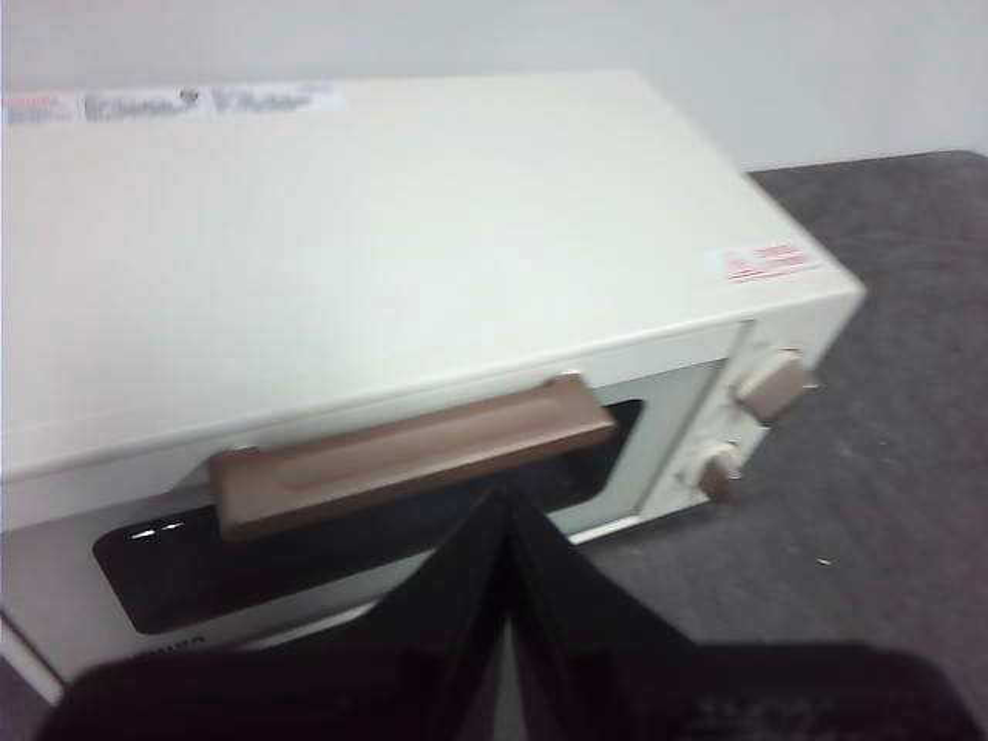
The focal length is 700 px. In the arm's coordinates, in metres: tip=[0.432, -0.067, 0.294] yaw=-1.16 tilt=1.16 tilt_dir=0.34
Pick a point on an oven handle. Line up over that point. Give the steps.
Oven handle: at (409, 456)
Going straight down, the gripper lands at: (471, 691)
Error right in the picture: about -0.022 m
Error up in the picture: about 0.077 m
Picture right, in the arm's axes = (cos(yaw), sin(yaw)) = (cos(-1.16), sin(-1.16)) = (0.399, -0.917)
Picture up, in the arm's axes = (-sin(yaw), cos(yaw)) = (0.917, 0.399)
Move = error right * picture right + error up * picture up = -0.022 * (0.399, -0.917) + 0.077 * (0.917, 0.399) = (0.062, 0.051) m
Target = tip + move = (0.432, -0.067) + (0.062, 0.051) = (0.494, -0.016) m
Length of the move = sqrt(0.062^2 + 0.051^2) = 0.080 m
Already lined up (within 0.02 m)? 0.080 >= 0.02, so no
